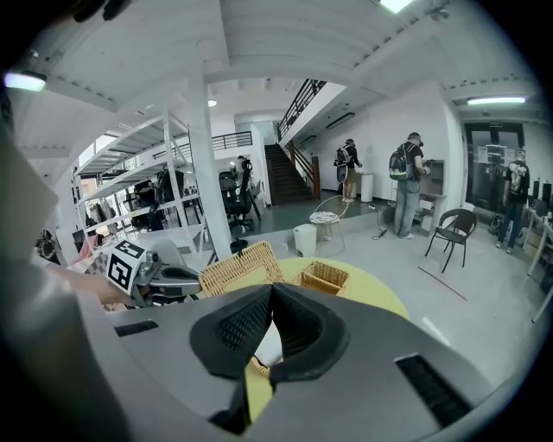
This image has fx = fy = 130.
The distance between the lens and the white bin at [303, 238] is 1.60 m.
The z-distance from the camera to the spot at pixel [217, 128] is 5.59 m.
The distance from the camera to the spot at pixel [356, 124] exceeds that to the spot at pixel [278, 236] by 0.79 m.
